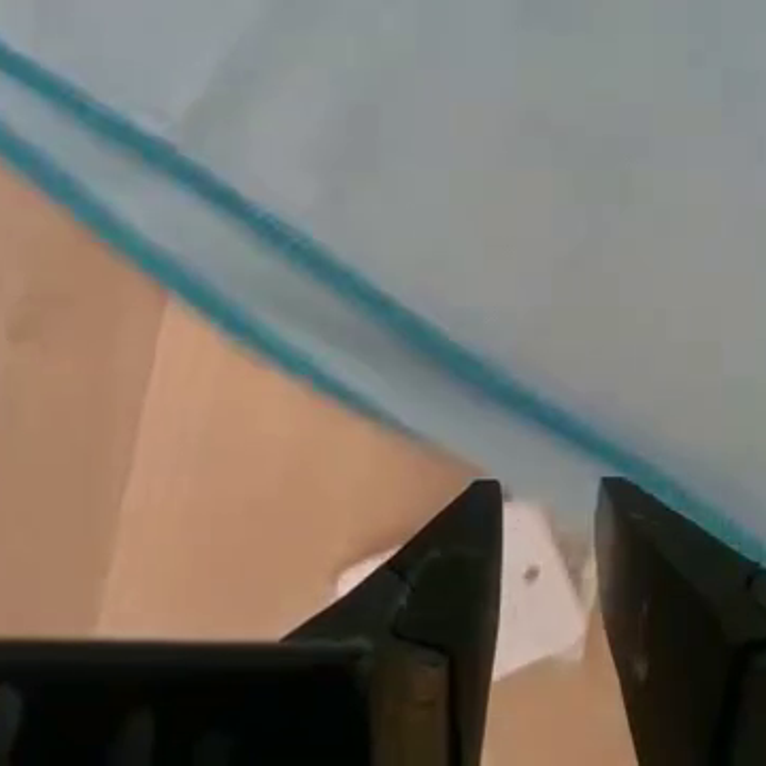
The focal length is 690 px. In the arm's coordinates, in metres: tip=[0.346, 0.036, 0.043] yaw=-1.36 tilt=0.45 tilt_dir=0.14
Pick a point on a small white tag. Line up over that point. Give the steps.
Small white tag: at (526, 586)
Going straight down, the gripper lands at: (527, 493)
Offset right in the picture ≈ 0.000 m
Offset up in the picture ≈ -0.021 m
Picture right, in the arm's axes = (cos(yaw), sin(yaw)) = (cos(-1.36), sin(-1.36)) = (0.209, -0.978)
Picture up, in the arm's axes = (-sin(yaw), cos(yaw)) = (0.978, 0.209)
Move = offset right · picture right + offset up · picture up = 0.000 · (0.209, -0.978) + (-0.021) · (0.978, 0.209) = (-0.021, -0.004) m
New position = tip + move = (0.346, 0.036) + (-0.021, -0.004) = (0.325, 0.032) m
Distance to move = √((-0.021)² + (-0.004)²) = 0.021 m
Lined up already (within 0.02 m)? 0.021 ≥ 0.02, so no
